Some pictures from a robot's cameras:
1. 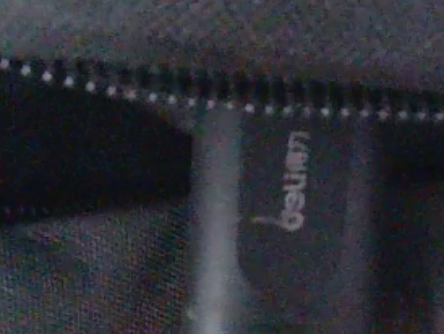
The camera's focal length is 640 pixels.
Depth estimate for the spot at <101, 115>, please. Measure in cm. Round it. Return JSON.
{"estimate_cm": 9}
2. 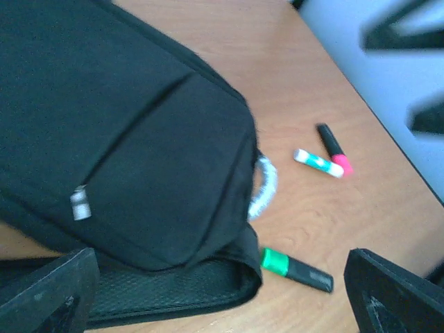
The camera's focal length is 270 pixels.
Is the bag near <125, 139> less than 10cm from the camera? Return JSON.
{"estimate": false}
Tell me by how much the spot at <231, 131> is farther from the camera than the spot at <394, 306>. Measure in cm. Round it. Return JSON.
{"estimate_cm": 25}
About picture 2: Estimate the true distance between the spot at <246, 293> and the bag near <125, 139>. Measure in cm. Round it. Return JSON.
{"estimate_cm": 20}
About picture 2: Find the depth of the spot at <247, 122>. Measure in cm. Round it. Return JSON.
{"estimate_cm": 35}
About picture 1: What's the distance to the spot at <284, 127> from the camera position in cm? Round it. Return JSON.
{"estimate_cm": 8}
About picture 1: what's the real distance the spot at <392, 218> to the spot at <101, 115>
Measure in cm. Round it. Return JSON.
{"estimate_cm": 4}
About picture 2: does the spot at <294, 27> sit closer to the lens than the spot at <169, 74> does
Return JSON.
{"estimate": false}
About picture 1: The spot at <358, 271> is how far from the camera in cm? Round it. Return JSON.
{"estimate_cm": 8}
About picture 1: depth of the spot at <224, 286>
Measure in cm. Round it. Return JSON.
{"estimate_cm": 8}
